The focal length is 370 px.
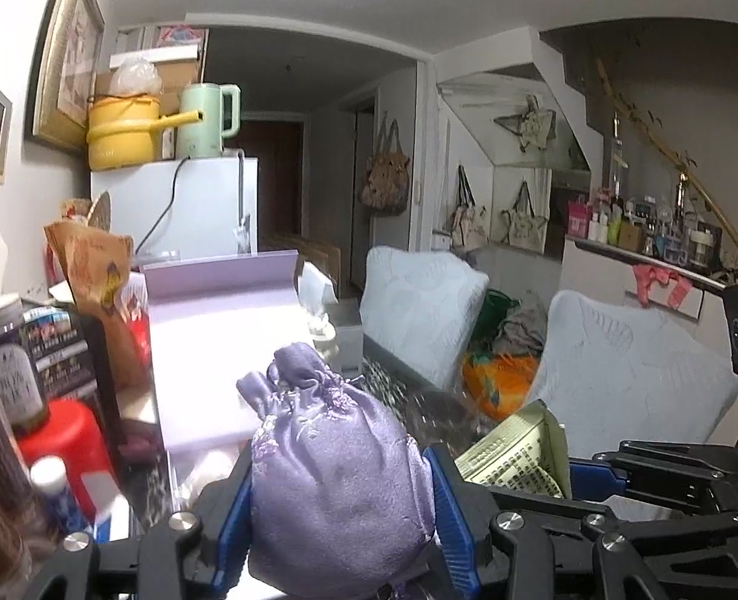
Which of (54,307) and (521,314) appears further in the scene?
(521,314)

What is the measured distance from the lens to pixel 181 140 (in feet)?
3.13

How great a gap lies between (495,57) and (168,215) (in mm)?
1670

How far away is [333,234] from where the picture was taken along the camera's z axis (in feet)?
11.96

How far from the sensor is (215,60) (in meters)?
1.91

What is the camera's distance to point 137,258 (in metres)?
0.58

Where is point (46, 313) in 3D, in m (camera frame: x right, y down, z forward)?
(-0.347, 0.000, 0.291)

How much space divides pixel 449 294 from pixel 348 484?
805 mm

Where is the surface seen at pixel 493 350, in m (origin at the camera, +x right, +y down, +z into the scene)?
(0.750, 0.287, 2.125)

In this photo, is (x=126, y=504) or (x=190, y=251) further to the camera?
(x=190, y=251)

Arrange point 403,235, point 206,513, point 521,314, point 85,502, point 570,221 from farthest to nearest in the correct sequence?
point 403,235 > point 521,314 > point 570,221 > point 85,502 > point 206,513

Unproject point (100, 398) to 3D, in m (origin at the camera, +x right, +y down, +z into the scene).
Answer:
(-0.323, 0.109, 0.352)

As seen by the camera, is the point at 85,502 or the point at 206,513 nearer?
the point at 206,513

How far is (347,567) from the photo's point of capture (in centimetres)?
7.5

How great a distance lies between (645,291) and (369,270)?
118.6 cm

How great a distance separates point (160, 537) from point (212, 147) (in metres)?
1.14

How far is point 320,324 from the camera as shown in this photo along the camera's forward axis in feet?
1.84

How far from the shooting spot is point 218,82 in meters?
2.38

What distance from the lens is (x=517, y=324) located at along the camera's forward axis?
6.957ft

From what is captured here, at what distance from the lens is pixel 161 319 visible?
17.87 inches

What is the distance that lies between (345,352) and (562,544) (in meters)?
0.61

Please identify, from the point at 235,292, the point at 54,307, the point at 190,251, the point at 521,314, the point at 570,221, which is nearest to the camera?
the point at 54,307

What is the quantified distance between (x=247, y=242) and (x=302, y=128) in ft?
11.49
